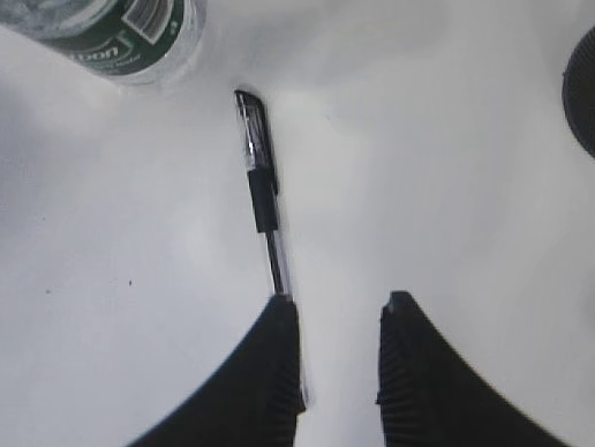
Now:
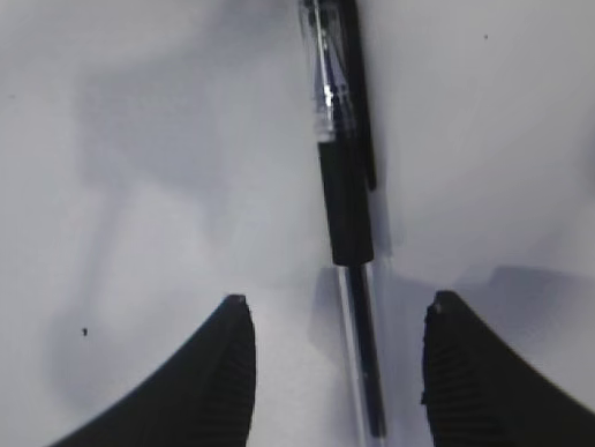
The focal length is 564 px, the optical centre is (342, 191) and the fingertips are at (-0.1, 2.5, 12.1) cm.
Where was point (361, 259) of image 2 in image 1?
[271, 228]
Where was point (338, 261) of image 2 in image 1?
[259, 231]
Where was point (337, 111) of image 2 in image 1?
[255, 155]
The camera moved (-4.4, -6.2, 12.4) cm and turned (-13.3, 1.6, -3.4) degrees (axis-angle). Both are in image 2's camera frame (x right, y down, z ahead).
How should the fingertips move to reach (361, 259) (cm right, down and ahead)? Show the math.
Same point in image 1: (271, 228)
Lens distortion: small
With the camera's turn undone = (271, 228) rotated by (13.3, -1.6, 3.4) degrees = (256, 91)
Shift in y = 91 - 259 = -168 px
Pixels from centre = 91 - 191 = -100 px
Depth = (focal length × move down - pixels from centre × move ahead) / shift = (564 × (-6.2) - (-100) × 12.4) / (-168) = (-3496.8 - (-1240)) / (-168) = -2256.8 / (-168) = 13.4 cm
Right of the camera = (x - centre x) × depth / focal length = (361 - 342) × 13.4 / 564 = 0.5 cm
Down from the camera = (y - centre y) × depth / focal length = (259 - 191) × 13.4 / 564 = 1.6 cm
Offset = (right, down, depth) - fingertips = (0.5, 1.6, 13.4) - (-0.1, 2.5, 12.1) = (0.6, -0.9, 1.3) cm
Is that point where the fingertips would close? no
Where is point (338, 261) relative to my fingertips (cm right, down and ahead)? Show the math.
Same point in image 1: (259, 231)
Lens distortion: small
With the camera's turn undone = (259, 231) rotated by (13.3, -1.6, 3.4) degrees = (243, 94)
Shift in y = 94 - 261 = -167 px
Pixels from centre = 94 - 191 = -97 px
Depth = (focal length × move down - pixels from centre × move ahead) / shift = (564 × (-6.2) - (-97) × 12.4) / (-167) = (-3496.8 - (-1202.8)) / (-167) = -2294 / (-167) = 13.7 cm
Right of the camera = (x - centre x) × depth / focal length = (338 - 342) × 13.7 / 564 = -0.1 cm
Down from the camera = (y - centre y) × depth / focal length = (261 - 191) × 13.7 / 564 = 1.7 cm
Offset = (right, down, depth) - fingertips = (-0.1, 1.7, 13.7) - (-0.1, 2.5, 12.1) = (0.0, -0.8, 1.6) cm
Is that point where the fingertips would close? no
